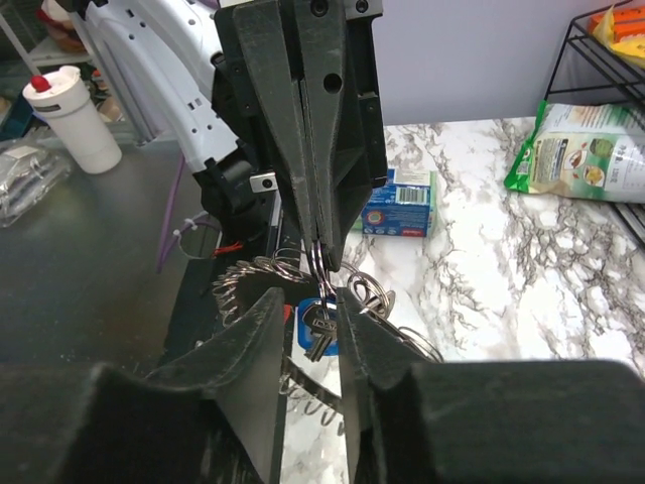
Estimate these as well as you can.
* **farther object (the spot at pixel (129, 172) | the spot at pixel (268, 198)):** spot at pixel (129, 172)
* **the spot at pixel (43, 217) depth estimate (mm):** 667
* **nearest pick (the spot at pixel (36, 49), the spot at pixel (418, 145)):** spot at pixel (418, 145)
